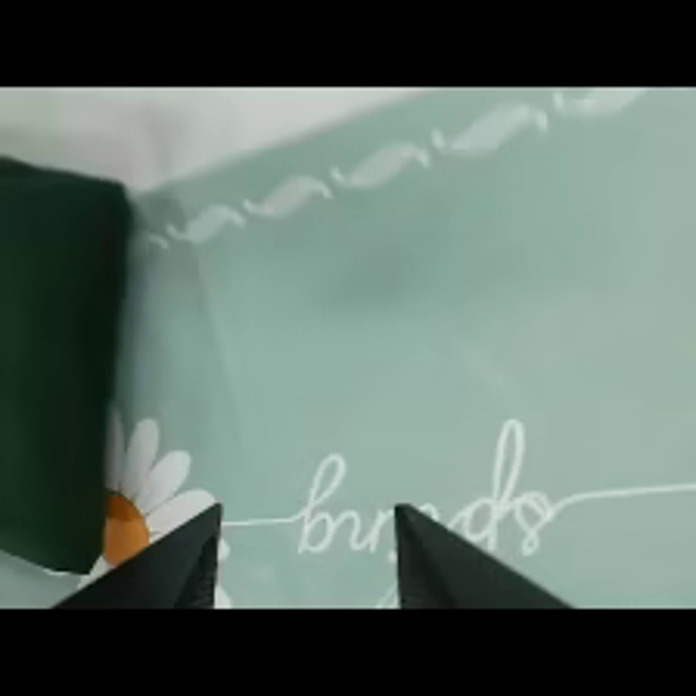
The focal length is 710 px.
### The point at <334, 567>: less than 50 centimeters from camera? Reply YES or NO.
YES

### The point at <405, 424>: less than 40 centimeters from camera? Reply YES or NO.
YES

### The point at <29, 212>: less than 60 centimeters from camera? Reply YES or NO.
YES

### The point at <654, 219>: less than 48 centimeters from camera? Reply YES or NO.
YES

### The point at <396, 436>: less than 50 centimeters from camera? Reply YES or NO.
YES

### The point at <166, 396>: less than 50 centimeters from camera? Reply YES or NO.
YES

